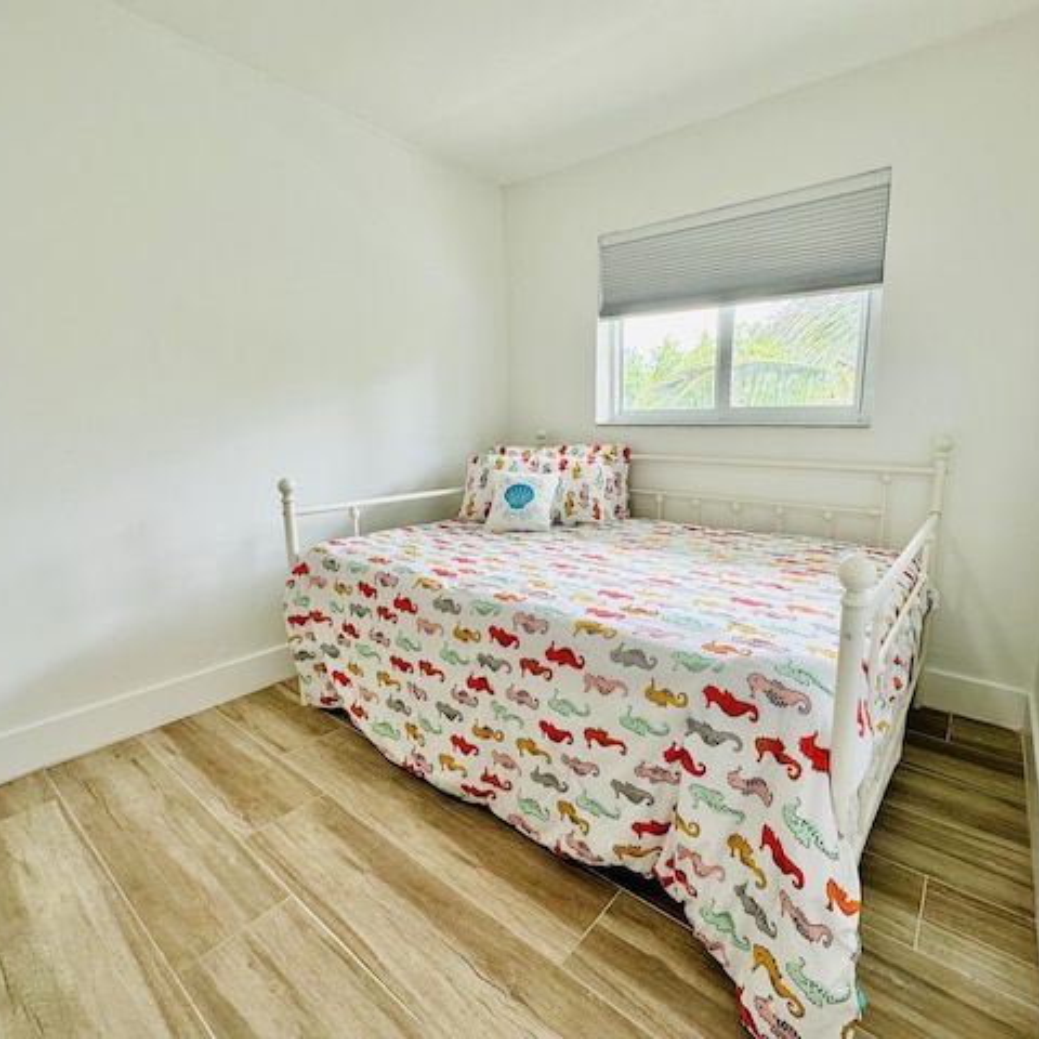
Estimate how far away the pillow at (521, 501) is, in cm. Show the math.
Opposite edges: (490, 501), (555, 501)
Real size ≈ 26.3 cm
Size in the image = 555 − 490 = 65 px
Focal length ≈ 560 px
Distance from the camera = focal length × real size ÷ size in the image = 560 × 26.3 ÷ 65 = 226.6 cm
